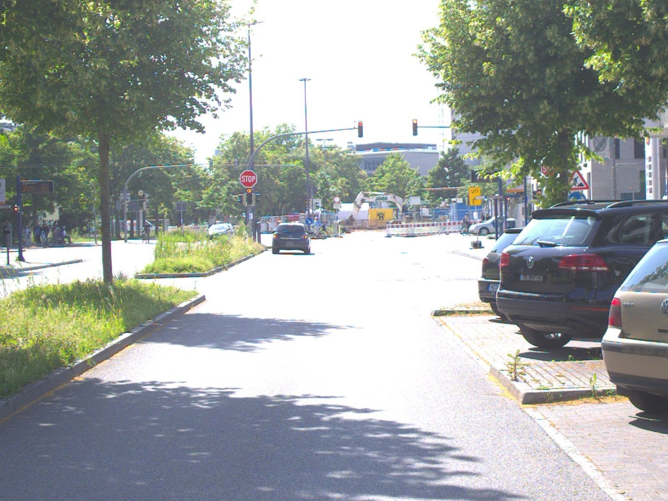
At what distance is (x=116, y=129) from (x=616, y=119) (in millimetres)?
8274

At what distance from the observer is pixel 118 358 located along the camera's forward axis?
15.9 meters

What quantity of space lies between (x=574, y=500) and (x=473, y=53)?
678 inches

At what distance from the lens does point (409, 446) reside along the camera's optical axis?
1004cm

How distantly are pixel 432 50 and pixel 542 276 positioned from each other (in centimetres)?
1071

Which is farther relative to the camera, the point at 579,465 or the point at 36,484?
the point at 579,465

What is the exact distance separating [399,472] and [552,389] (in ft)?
11.5

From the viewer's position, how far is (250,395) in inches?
508

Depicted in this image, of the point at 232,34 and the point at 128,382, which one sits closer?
the point at 128,382

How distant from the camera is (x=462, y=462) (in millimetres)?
9268

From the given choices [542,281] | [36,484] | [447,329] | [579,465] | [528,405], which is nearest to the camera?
[36,484]

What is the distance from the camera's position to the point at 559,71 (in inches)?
924

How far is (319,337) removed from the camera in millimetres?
19270

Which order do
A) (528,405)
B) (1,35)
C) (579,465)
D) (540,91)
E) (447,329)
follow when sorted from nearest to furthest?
(579,465) < (528,405) < (1,35) < (447,329) < (540,91)

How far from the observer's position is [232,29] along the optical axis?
2522 centimetres

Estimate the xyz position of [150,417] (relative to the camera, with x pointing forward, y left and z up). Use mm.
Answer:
(11609, 1455, -1311)

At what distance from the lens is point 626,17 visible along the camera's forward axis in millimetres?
13775

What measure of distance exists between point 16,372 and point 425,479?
16.7ft

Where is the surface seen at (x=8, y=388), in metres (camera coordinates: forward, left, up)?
(11.83, 2.62, -1.10)

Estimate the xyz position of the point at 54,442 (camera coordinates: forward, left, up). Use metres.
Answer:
(10.24, 1.95, -1.33)

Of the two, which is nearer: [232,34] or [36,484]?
[36,484]

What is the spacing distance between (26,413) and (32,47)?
12.0ft

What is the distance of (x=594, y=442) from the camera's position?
10186 millimetres
